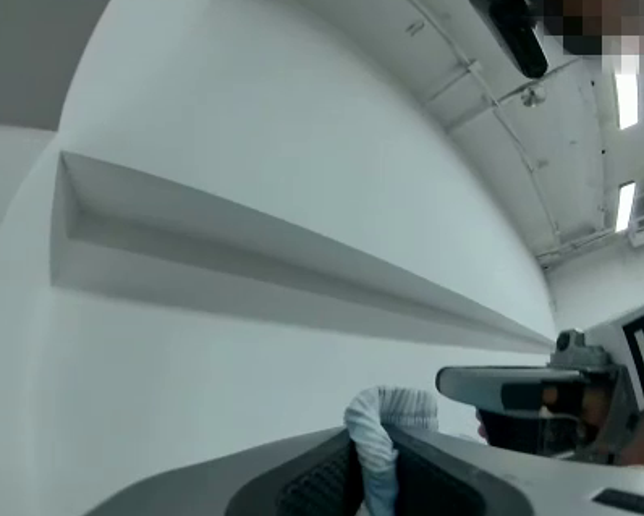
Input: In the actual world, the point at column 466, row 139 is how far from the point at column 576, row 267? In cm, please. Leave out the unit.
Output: 366.4
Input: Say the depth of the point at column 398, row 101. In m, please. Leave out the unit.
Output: 1.243
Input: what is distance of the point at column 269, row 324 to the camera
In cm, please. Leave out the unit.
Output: 49.2
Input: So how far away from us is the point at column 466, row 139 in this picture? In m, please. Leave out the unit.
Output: 1.796
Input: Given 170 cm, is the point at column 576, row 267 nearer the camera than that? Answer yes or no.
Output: no
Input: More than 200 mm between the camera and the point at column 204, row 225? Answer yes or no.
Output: yes
